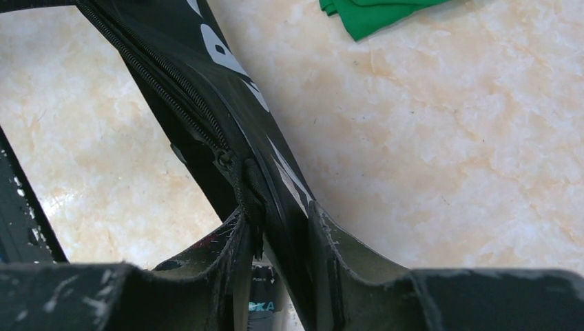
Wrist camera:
point (144, 227) z-depth: 370 mm
distance camera to point (63, 160): 390 mm
point (567, 87) depth estimate: 320 mm
distance from camera to point (246, 171): 138 mm
point (478, 54) z distance from camera: 334 mm
lens-to-point (246, 36) distance: 370 mm
point (265, 86) observed depth: 363 mm
d(point (63, 160), point (246, 36)): 292 mm
